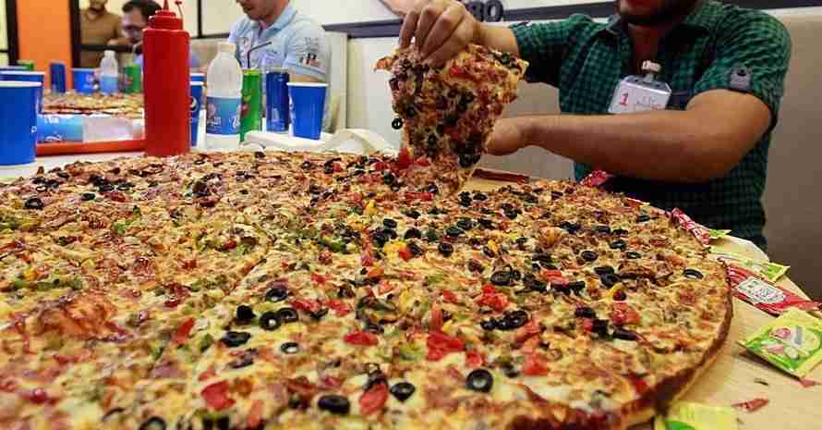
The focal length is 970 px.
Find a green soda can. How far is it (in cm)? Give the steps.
Pixel: (251, 103)
Opposite edges: (245, 141), (253, 69)
Apparent size = √((253 − 245)² + (141 − 69)²) = 72 px
Real size ≈ 12.8 cm
Distance = focal length × real size ÷ apparent size = 970 × 12.8 ÷ 72 = 172.4 cm
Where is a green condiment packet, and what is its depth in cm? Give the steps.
Pixel: (753, 264)
Opposite edges: (711, 251), (784, 275)
Apparent size = √((784 − 711)² + (275 − 251)²) = 77 px
Real size ≈ 9.4 cm
Distance = focal length × real size ÷ apparent size = 970 × 9.4 ÷ 77 = 118.4 cm
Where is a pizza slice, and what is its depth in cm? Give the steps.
Pixel: (450, 111)
Opposite edges: (413, 183), (481, 46)
Apparent size = √((481 − 413)² + (183 − 46)²) = 153 px
Real size ≈ 22.7 cm
Distance = focal length × real size ÷ apparent size = 970 × 22.7 ÷ 153 = 143.9 cm
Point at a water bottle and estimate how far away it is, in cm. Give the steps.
Pixel: (223, 100)
Opposite edges: (222, 150), (226, 42)
Apparent size = √((226 − 222)² + (150 − 42)²) = 108 px
Real size ≈ 17.7 cm
Distance = focal length × real size ÷ apparent size = 970 × 17.7 ÷ 108 = 159.0 cm
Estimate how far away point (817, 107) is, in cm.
156.8
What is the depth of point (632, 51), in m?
1.608
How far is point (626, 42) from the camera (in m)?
1.605
